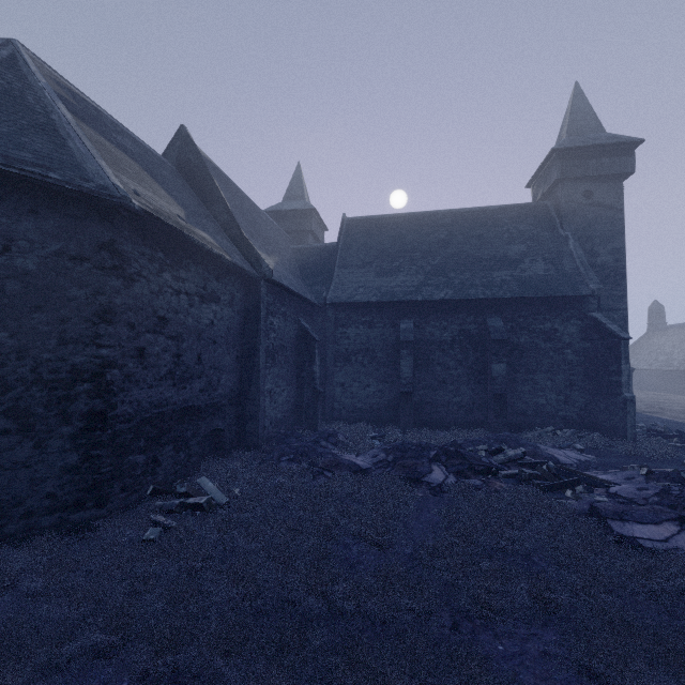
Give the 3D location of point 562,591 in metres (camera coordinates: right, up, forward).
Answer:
(3.43, -3.88, 5.34)

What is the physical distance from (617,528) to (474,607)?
475 cm

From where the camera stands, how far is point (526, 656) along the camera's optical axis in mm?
4348

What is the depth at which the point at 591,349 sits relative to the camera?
634 inches

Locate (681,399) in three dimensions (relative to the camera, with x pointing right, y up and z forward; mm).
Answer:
(33937, -5737, 34312)

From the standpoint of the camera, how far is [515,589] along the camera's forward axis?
17.0ft

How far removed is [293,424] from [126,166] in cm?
1193

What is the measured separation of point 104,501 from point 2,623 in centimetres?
283

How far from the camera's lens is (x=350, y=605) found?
16.0ft

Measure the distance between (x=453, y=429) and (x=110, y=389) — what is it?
15032 mm

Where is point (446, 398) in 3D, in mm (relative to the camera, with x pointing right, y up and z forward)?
(5356, -2884, 17578)

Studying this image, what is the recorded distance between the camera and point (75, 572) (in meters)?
5.44

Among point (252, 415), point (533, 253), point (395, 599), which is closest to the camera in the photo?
point (395, 599)

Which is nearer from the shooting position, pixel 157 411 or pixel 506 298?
pixel 157 411

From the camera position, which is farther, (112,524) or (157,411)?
(157,411)

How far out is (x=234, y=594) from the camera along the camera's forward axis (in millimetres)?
5020

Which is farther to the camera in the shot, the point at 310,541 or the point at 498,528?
the point at 498,528

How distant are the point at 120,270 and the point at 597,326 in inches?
733

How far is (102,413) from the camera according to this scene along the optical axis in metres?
7.25

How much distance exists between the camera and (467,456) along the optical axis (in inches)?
440

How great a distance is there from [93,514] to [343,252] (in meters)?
17.7

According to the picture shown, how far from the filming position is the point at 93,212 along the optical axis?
24.0 ft

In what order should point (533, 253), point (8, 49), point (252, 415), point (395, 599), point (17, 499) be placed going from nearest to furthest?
point (395, 599) → point (17, 499) → point (8, 49) → point (252, 415) → point (533, 253)
